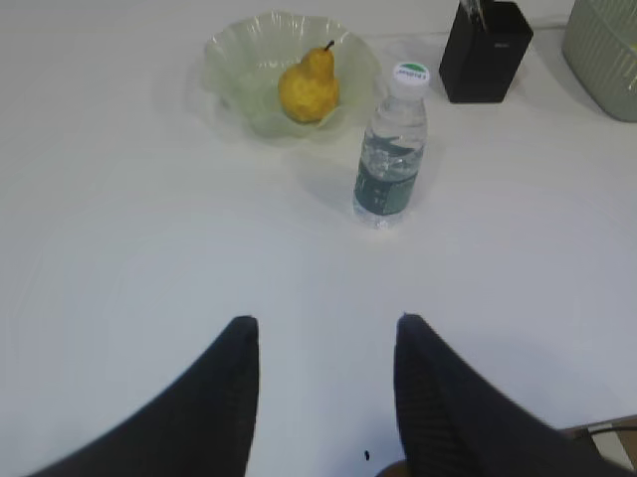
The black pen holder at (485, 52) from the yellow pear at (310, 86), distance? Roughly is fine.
21 centimeters
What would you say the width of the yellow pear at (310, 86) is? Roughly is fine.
7 centimeters
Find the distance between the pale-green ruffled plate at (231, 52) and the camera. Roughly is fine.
60 centimeters
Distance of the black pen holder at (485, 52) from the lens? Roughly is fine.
58 centimeters
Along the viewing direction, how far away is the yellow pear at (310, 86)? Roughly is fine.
55 centimeters
